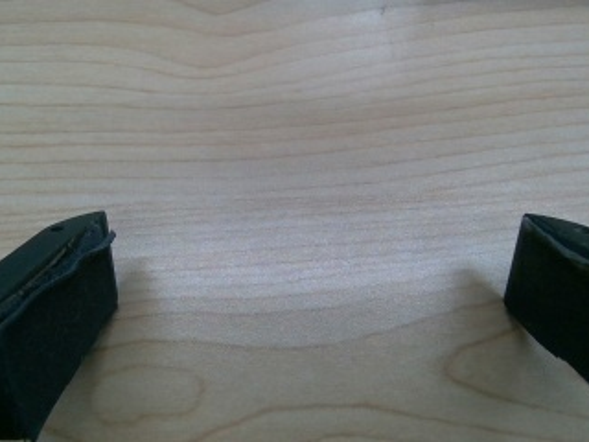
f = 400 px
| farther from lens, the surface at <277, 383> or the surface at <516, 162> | The surface at <516, 162> |
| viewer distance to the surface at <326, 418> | 110 mm |
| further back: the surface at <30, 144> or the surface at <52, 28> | The surface at <52, 28> |
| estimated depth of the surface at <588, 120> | 163 mm |
